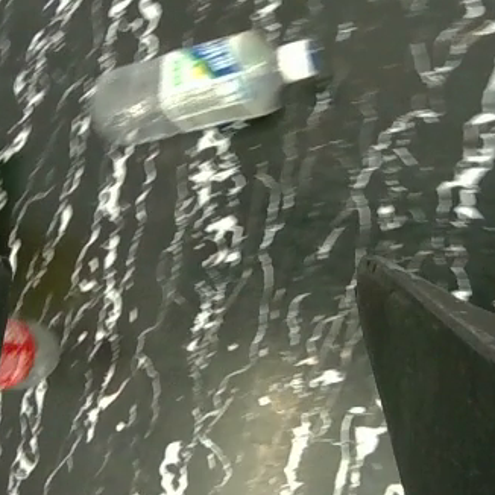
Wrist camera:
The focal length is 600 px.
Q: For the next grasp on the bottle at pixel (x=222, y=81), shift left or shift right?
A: Right.
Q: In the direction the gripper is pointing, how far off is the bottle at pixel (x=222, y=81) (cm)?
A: 29.8 cm.
